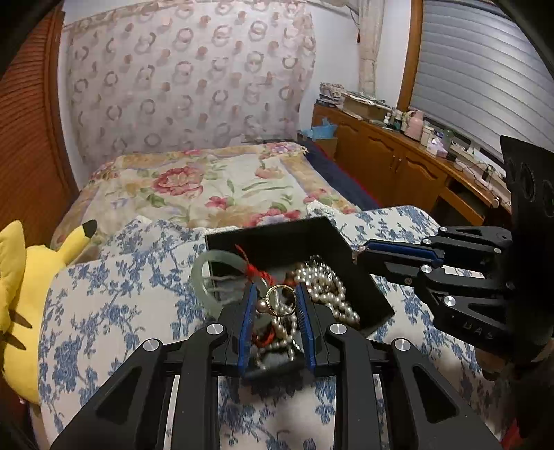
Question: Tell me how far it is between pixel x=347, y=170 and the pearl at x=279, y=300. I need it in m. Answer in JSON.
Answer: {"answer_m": 1.778}

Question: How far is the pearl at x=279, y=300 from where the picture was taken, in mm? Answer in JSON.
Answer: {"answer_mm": 173}

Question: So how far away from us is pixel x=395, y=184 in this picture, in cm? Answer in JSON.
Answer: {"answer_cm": 130.1}

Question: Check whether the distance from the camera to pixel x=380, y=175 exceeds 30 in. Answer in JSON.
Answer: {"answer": true}

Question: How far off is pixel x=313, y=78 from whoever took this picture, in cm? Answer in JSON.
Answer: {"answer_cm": 169.4}

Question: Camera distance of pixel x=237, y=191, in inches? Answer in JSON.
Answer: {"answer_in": 34.5}

